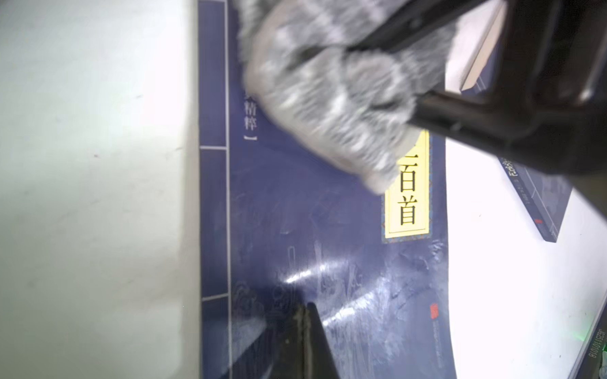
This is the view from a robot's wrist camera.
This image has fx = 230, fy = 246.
### camera to the surface at 529,37 distance pls
5.8 cm

### Are the camera and the surface at 197,298 more than 20 cm apart? (yes/no)
No

### Tell me how far it is between the surface at 267,48 and the surface at 111,296.
8.6 cm

### So how far away from us is the surface at 267,48 in this picture?
6.3 cm

### Judging by depth only, is the surface at 181,270 nearer to the viewer than the surface at 503,358? (yes/no)
Yes

